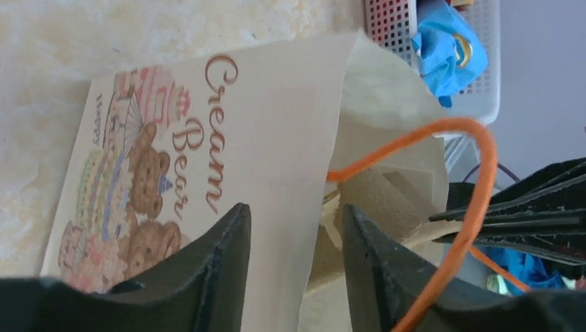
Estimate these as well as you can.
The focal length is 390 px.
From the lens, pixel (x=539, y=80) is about 71.4 centimeters away.
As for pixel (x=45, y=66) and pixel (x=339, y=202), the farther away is pixel (x=45, y=66).
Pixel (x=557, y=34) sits 64.5 centimeters from the camera.
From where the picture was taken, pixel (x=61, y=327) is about 3.3 centimeters away.
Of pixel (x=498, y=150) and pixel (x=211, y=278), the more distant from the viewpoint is pixel (x=498, y=150).
